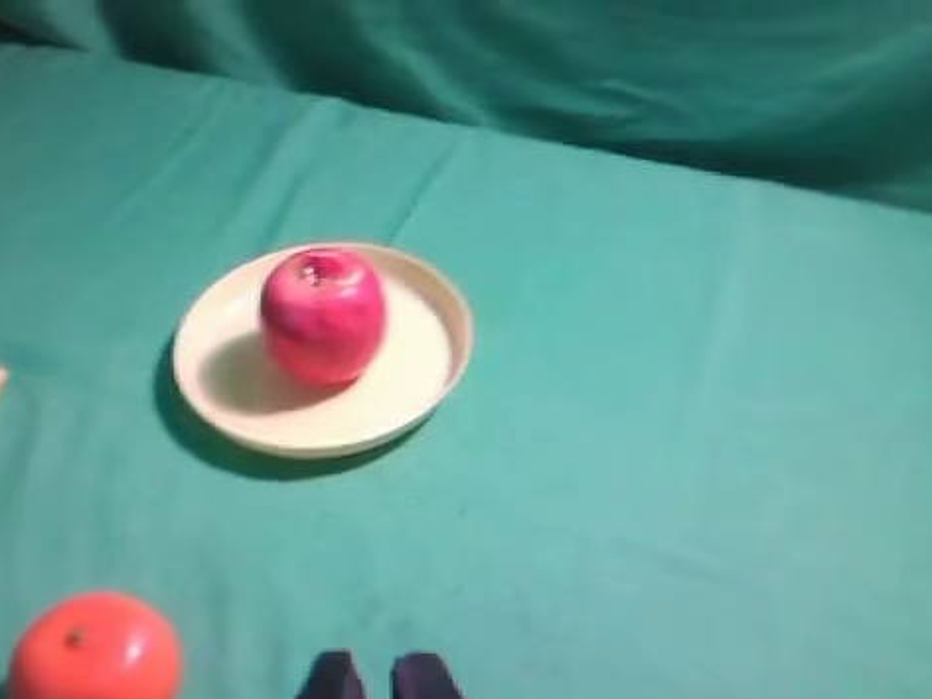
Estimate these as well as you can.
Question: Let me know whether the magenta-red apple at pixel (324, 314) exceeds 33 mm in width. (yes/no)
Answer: Yes.

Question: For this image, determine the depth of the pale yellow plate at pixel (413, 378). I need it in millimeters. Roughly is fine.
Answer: The camera is 614 mm from the pale yellow plate at pixel (413, 378).

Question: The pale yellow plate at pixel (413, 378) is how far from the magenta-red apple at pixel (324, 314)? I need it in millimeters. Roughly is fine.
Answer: The distance is about 89 mm.

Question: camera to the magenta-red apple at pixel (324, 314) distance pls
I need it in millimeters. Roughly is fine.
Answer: About 549 mm.

